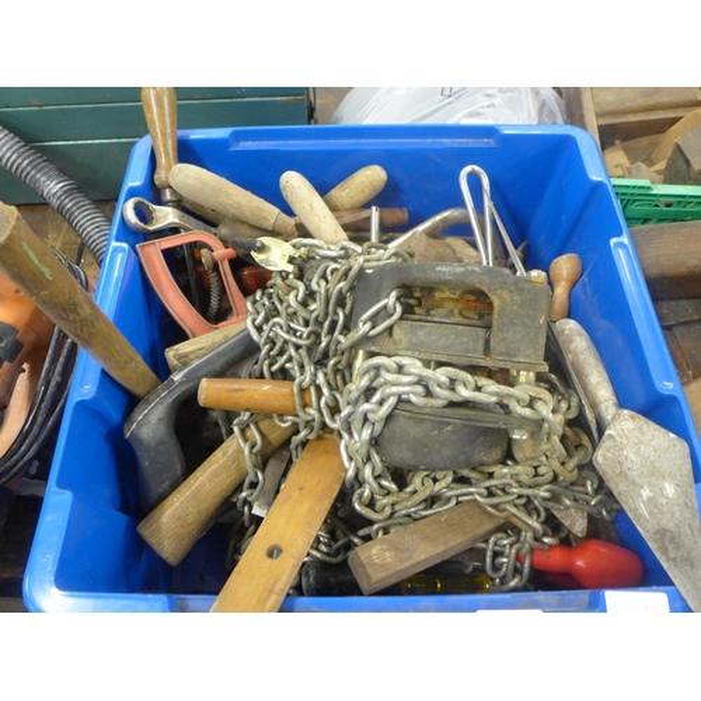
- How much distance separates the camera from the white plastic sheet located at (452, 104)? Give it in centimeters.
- Approximately 89.3 cm.
